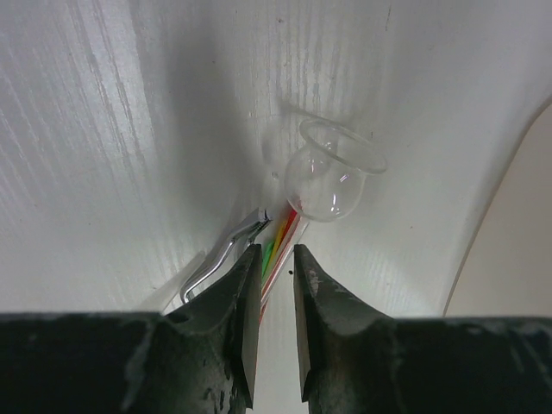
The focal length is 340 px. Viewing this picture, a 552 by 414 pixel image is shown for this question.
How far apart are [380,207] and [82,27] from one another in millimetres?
137

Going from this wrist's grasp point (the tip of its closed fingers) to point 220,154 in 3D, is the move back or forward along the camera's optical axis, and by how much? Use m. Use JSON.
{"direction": "back", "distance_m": 0.019}

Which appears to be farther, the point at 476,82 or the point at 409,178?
the point at 409,178

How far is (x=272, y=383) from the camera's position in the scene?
236mm

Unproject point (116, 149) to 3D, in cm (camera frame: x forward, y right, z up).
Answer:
(12.1, -6.0, 2.0)

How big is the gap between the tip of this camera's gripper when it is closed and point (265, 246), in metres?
0.013

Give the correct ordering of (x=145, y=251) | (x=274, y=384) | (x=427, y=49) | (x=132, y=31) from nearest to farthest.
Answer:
1. (x=132, y=31)
2. (x=427, y=49)
3. (x=145, y=251)
4. (x=274, y=384)

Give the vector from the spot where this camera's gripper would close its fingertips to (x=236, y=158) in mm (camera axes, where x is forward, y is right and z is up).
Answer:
(-16, -15, 38)

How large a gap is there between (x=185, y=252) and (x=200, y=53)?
8.6cm

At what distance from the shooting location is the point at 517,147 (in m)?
0.159

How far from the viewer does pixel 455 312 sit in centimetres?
22.1

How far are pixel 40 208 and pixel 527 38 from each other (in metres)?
0.199

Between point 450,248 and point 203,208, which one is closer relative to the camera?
point 203,208

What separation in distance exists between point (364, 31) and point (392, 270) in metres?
0.129

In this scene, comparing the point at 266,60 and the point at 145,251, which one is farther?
the point at 145,251

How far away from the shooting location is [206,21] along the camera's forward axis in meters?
0.104

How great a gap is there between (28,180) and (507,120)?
0.198 meters

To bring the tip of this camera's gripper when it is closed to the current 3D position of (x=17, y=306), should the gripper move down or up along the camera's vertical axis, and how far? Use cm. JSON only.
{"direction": "down", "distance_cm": 2.6}

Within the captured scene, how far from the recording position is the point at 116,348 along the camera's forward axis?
0.032 metres

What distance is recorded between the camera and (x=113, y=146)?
12.0 cm

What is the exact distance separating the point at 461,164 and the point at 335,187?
0.063m

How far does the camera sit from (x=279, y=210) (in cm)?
15.1

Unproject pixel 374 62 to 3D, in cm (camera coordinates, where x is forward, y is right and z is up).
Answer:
(12.3, 3.4, 5.3)

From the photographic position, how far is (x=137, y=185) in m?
0.130

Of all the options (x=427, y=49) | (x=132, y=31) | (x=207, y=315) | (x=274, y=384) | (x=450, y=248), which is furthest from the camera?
(x=274, y=384)

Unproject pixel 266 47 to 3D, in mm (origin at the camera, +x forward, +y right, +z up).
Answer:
(112, -5, 53)

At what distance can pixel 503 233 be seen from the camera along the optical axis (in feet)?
0.563
